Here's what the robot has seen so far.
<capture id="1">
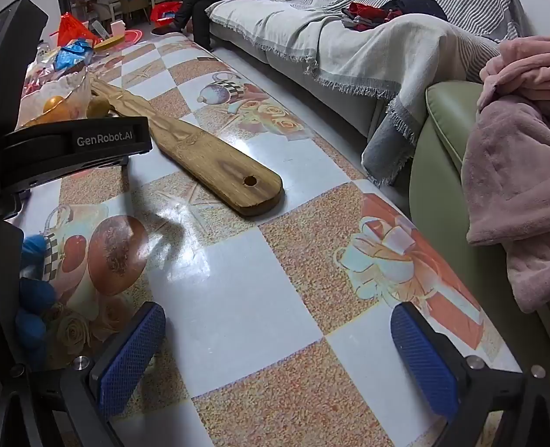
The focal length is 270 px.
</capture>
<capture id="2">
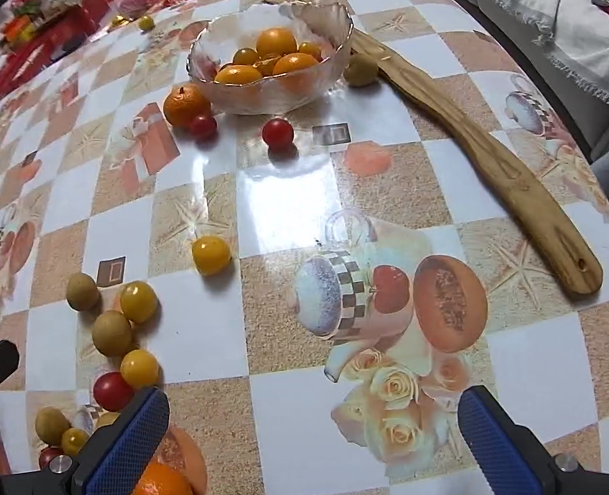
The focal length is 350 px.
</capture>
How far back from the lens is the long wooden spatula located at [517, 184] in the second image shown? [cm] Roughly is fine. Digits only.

18

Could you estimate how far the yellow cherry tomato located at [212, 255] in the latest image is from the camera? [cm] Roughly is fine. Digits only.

18

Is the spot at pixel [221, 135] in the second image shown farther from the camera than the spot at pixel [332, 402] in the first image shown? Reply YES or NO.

YES.

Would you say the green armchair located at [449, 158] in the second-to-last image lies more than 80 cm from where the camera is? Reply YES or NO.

NO.

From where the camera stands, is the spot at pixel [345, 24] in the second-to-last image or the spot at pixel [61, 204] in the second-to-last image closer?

spot at pixel [61, 204] in the second-to-last image

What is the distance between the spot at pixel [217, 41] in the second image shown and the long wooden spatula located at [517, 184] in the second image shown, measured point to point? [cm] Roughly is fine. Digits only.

25

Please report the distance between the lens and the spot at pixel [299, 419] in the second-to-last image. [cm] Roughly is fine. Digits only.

8

